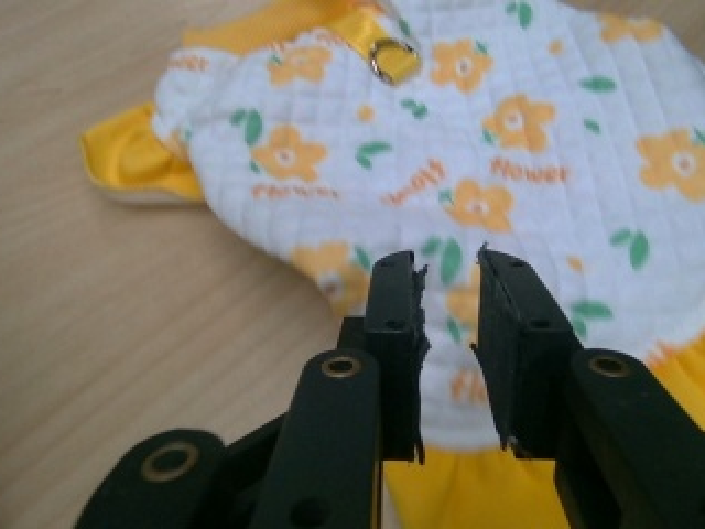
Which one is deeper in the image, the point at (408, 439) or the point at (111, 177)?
the point at (111, 177)
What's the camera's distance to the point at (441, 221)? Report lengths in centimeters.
16.8 cm
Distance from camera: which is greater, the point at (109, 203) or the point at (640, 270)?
the point at (109, 203)
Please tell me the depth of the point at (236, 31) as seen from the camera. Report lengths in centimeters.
22.6 cm
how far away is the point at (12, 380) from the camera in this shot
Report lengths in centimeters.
17.7 cm
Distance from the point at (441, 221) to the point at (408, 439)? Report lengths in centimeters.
9.9 cm
